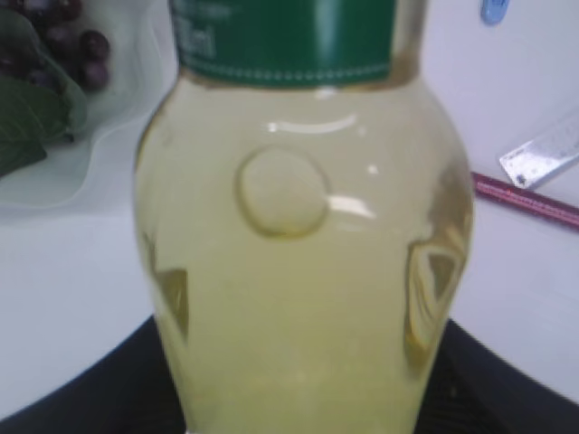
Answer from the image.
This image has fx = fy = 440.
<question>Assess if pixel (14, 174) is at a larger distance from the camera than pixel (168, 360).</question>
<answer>yes</answer>
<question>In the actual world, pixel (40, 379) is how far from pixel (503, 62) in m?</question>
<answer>around 0.365 m</answer>
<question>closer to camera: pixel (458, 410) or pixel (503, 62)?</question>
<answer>pixel (458, 410)</answer>
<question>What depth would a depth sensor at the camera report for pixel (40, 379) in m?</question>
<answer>around 0.288 m</answer>
